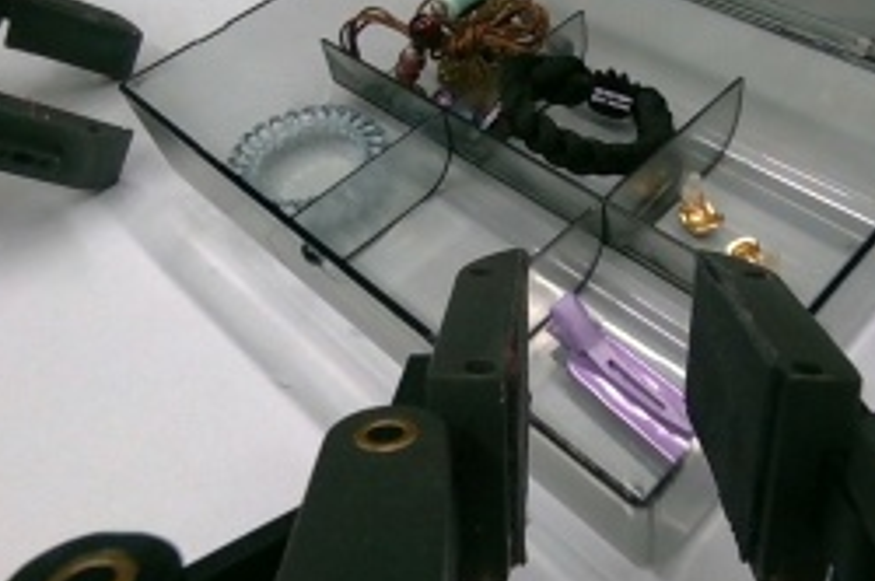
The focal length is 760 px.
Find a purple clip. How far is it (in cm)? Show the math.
Location: (614, 372)
Edge pixels: (600, 400), (638, 359)
Size in pixels = √((638 - 600)² + (400 - 359)²) = 56 px
Real size ≈ 1.4 cm
Depth = focal length · real size / size in pixels = 760 · 1.4 / 56 = 19.0 cm
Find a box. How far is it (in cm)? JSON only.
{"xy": [831, 47], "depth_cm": 18.7}
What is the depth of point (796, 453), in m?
0.07
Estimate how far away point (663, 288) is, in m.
0.20
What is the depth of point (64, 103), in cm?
28.2
